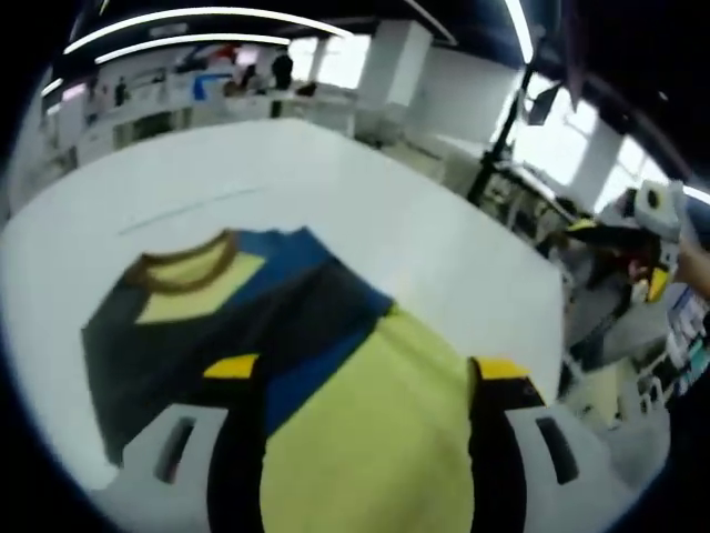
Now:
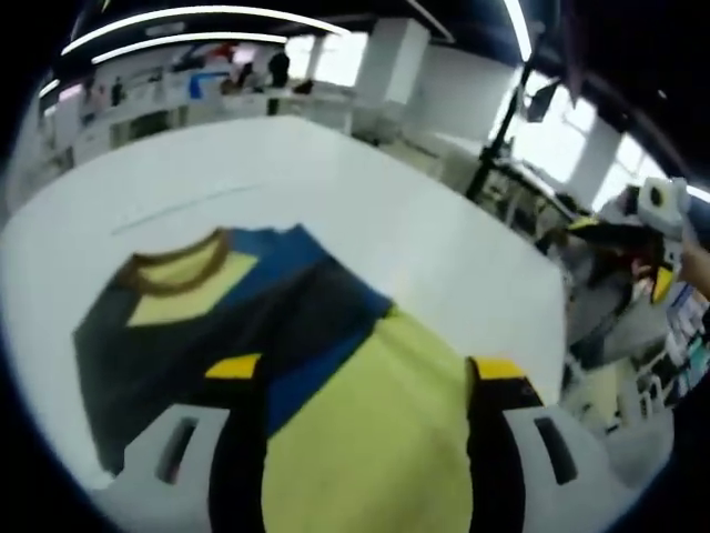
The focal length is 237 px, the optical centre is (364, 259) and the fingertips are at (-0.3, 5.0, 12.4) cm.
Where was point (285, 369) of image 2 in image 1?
[284, 368]
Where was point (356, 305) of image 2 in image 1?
[359, 305]
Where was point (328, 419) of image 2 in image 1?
[329, 418]
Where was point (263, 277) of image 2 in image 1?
[269, 277]
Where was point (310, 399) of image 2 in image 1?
[309, 398]
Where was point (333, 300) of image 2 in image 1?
[337, 299]
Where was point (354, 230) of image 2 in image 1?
[357, 232]
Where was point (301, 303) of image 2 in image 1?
[306, 303]
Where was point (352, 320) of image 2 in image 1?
[354, 319]
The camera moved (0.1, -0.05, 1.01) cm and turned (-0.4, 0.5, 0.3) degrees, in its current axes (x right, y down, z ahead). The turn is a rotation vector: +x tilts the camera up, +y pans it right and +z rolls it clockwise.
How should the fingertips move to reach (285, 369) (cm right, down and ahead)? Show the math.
Same point in image 1: (284, 368)
Lens distortion: too large to triangulate
Depth by eye ≈ 16.2 cm
Right of the camera ≈ -6.1 cm
Down from the camera ≈ 8.4 cm
Offset = (right, down, depth) - fingertips = (-6.1, 8.4, 16.2) - (-0.3, 5.0, 12.4) = (-5.8, 3.4, 3.8) cm
Is that point where the fingertips would close? no
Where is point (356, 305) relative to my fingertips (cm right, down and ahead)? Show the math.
Same point in image 1: (359, 305)
Lens distortion: small
Corrected for the turn = (359, 305) rotated by (0.4, -0.5, -0.3) degrees = (357, 303)
Disparity in y = 303 - 305 = -2 px, too small to triangulate
Depth by eye ≈ 22.3 cm
Right of the camera = (x - centre x) · depth / focal length = (356 - 364) · 22.3 / 237 = -0.8 cm
Down from the camera = (y - centre y) · depth / focal length = (305 - 259) · 22.3 / 237 = 4.3 cm
Offset = (right, down, depth) - fingertips = (-0.8, 4.3, 22.3) - (-0.3, 5.0, 12.4) = (-0.5, -0.7, 9.9) cm
Is that point where the fingertips would close? no
